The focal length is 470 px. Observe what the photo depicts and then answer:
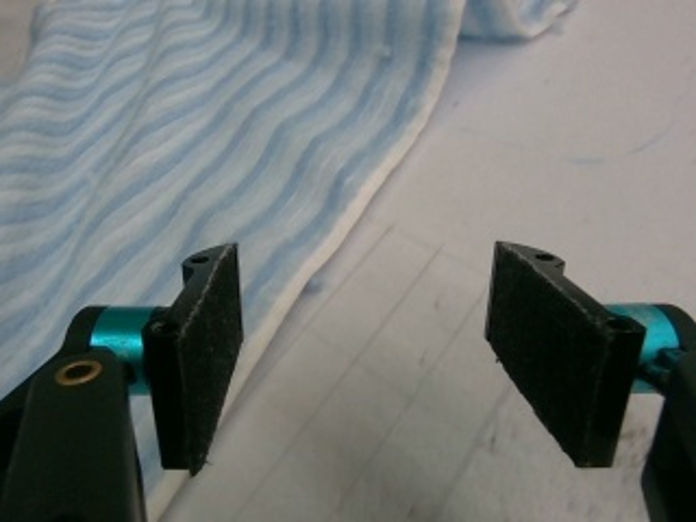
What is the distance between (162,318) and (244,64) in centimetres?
20.3

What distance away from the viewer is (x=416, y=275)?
15.6 cm

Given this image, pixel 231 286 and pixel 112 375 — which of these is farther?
pixel 231 286

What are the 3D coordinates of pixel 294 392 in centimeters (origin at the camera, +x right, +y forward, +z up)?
(-1.6, 13.6, -3.8)

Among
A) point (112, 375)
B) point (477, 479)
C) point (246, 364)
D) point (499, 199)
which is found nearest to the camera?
point (112, 375)

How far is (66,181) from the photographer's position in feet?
0.656

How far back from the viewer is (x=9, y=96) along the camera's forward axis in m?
0.247

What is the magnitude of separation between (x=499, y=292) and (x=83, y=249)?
0.503 ft

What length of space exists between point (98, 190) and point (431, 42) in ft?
0.527

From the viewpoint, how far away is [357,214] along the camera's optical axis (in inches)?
6.81

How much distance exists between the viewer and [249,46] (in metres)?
0.250

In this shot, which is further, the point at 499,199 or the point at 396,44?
the point at 396,44

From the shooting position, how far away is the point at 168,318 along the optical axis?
0.234 feet

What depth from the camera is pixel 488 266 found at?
6.13 inches

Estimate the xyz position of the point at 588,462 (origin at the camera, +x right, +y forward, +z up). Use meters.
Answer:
(0.036, 0.073, -0.030)

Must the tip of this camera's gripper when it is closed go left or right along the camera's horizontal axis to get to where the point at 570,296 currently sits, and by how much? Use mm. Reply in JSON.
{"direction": "right", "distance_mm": 33}

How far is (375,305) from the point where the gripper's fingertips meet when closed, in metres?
0.039

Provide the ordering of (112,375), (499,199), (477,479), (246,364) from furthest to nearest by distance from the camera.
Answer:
1. (499,199)
2. (246,364)
3. (477,479)
4. (112,375)

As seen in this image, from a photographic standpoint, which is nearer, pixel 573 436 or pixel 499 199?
pixel 573 436

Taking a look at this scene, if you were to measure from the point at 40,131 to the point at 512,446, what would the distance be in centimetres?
24.6

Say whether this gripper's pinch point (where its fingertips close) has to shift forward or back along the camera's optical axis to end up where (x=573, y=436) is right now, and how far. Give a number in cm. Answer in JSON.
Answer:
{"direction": "back", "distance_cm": 3.7}

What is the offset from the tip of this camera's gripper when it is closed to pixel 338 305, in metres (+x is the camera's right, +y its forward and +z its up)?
(-0.005, 0.039, -0.008)

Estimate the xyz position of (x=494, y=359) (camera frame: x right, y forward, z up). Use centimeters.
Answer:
(4.1, 13.7, -2.8)

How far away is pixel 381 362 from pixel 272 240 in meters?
0.060

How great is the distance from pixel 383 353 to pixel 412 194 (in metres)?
0.064

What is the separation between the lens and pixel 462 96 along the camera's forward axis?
20.7 centimetres

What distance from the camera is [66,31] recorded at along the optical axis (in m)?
0.285
